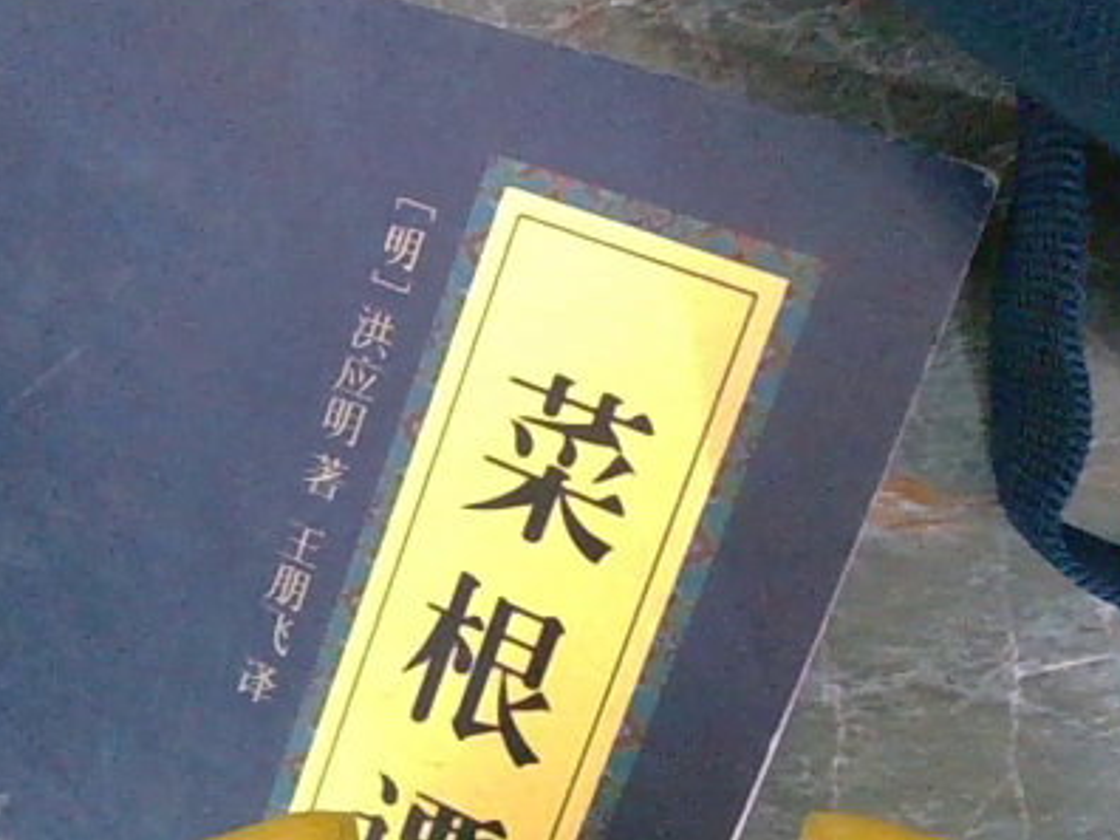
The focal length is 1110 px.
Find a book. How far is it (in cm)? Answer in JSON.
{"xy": [304, 388], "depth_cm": 12.4}
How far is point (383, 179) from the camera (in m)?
0.12
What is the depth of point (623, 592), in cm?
11.4
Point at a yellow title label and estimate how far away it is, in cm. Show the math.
Pixel: (606, 346)
Endpoints: (360, 607), (629, 703)
Span in the image = sqrt((629 - 360)^2 + (703 - 607)^2) = 286 px
Real span: about 3.1 cm
Depth = focal length * real span / span in the image = 1110 * 3.1 / 286 = 12.0 cm
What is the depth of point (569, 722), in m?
0.12
